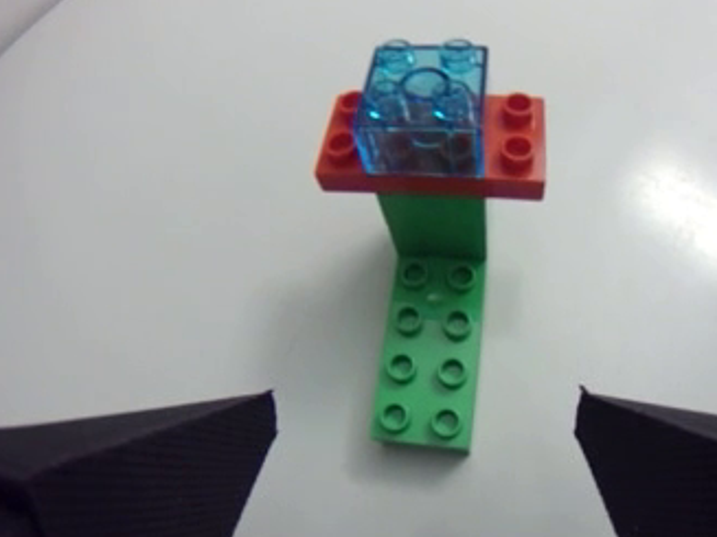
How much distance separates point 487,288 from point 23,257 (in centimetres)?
26.9

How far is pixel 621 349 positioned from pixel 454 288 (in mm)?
66

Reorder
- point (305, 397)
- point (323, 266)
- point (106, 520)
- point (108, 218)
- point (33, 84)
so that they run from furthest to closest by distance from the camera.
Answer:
point (33, 84), point (108, 218), point (323, 266), point (305, 397), point (106, 520)

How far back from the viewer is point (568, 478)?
0.477 ft

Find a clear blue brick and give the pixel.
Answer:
(426, 99)

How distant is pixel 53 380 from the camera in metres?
0.214

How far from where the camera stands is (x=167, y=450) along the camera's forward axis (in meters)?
0.069

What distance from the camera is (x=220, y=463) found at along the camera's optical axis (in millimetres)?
86

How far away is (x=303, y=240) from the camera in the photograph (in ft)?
0.688

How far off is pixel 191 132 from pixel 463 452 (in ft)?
0.699

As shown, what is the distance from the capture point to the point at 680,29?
0.216 m

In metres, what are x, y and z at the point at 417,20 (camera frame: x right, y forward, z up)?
(0.030, 0.257, 0.140)

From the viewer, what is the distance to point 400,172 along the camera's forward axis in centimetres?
12.6

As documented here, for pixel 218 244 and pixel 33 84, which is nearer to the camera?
pixel 218 244

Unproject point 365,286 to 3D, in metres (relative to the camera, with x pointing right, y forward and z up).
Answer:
(0.003, 0.194, -0.007)

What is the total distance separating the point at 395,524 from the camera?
0.154m

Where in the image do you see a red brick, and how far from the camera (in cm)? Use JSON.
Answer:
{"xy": [516, 143], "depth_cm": 12.5}

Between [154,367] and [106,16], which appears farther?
[106,16]

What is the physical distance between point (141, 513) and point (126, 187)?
23.2 cm

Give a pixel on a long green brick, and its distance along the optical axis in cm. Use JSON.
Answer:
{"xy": [428, 347], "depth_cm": 15.8}
